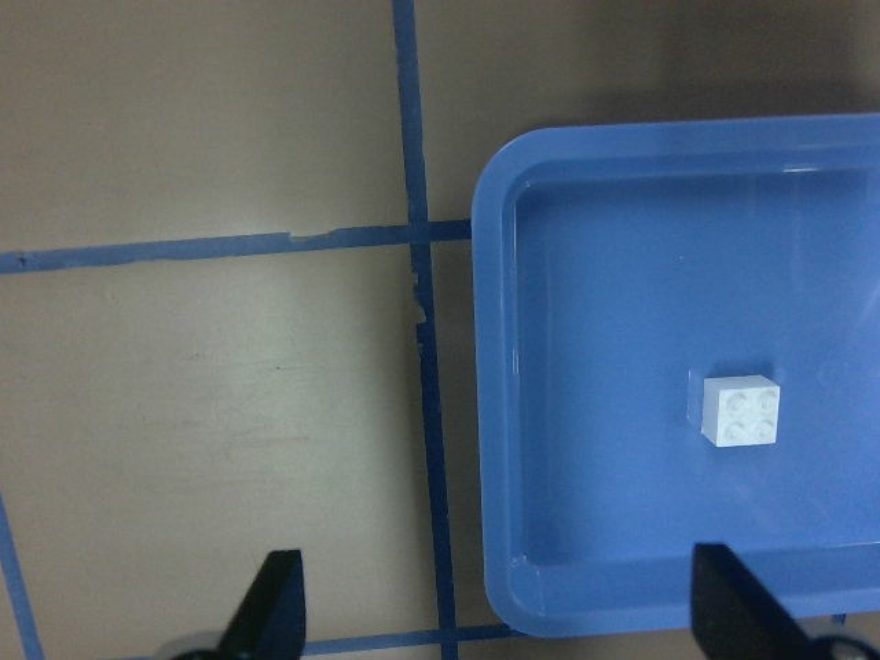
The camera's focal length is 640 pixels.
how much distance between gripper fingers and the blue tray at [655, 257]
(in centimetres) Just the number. 21.6
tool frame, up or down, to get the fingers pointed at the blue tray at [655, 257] up
